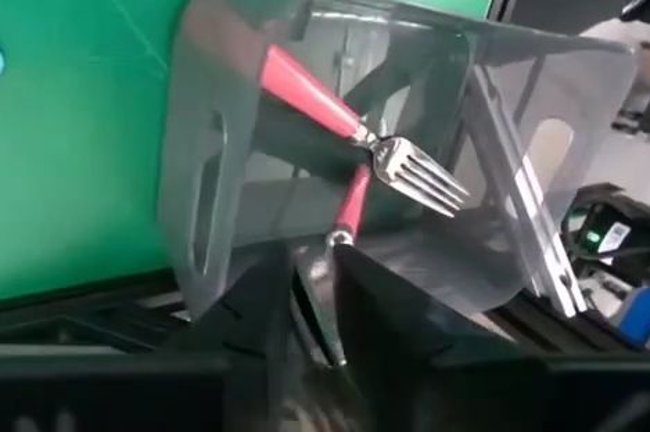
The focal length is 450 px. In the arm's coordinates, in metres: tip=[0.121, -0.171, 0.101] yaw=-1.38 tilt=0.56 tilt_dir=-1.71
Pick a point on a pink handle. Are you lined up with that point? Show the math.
Pink handle: pixel (286, 81)
Going straight down, the gripper lands at: (182, 141)
Gap right in the picture ≈ 0.047 m
Gap up in the picture ≈ 0.016 m
Picture right, in the arm's axes = (cos(yaw), sin(yaw)) = (cos(-1.38), sin(-1.38)) = (0.190, -0.982)
Picture up, in the arm's axes = (-sin(yaw), cos(yaw)) = (0.982, 0.190)
Move = gap right · picture right + gap up · picture up = 0.047 · (0.190, -0.982) + 0.016 · (0.982, 0.190) = (0.025, -0.043) m
Goal = tip + move = (0.121, -0.171) + (0.025, -0.043) = (0.146, -0.214) m
Length of the move = √(0.025² + (-0.043)²) = 0.050 m
Lined up (within 0.02 m)? 0.050 ≥ 0.02, so no
